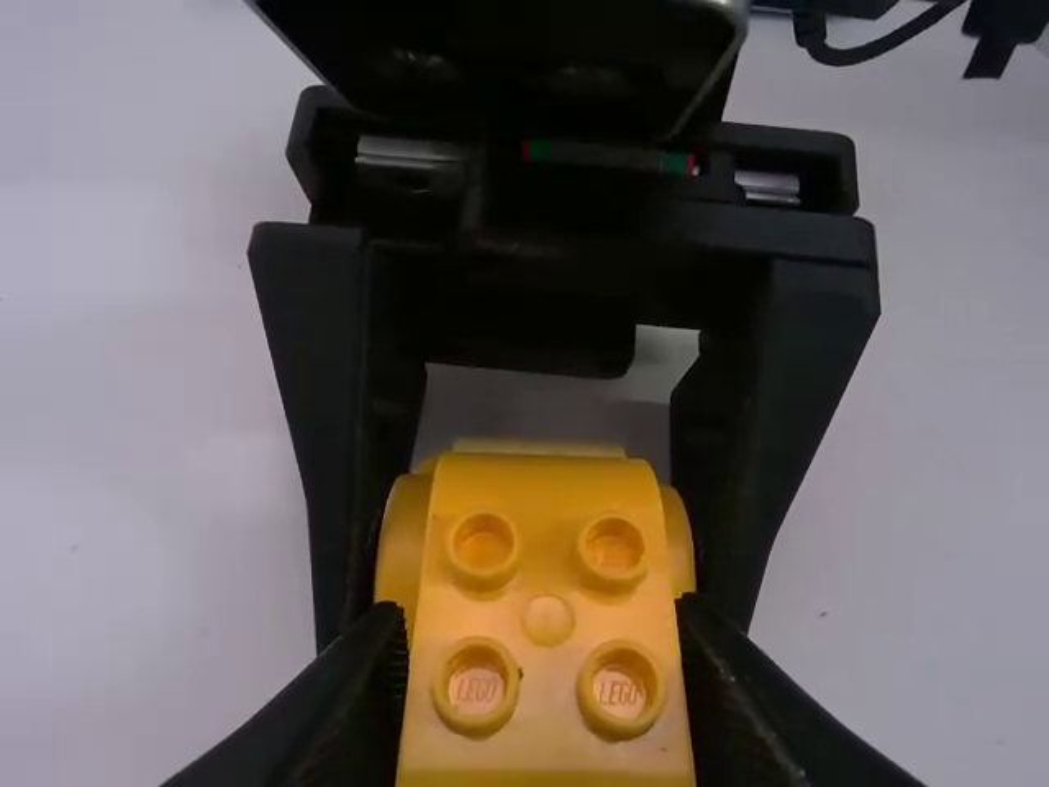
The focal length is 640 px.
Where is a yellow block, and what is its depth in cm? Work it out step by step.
Pixel: (533, 569)
Edge pixels: (408, 619), (674, 619)
Size in the image = 674 - 408 = 266 px
Actual size: about 3.4 cm
Distance from the camera = focal length * actual size / size in the image = 640 * 3.4 / 266 = 8.2 cm
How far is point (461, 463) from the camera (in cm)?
9.4
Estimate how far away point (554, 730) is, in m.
0.076
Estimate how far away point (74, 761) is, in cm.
11.4
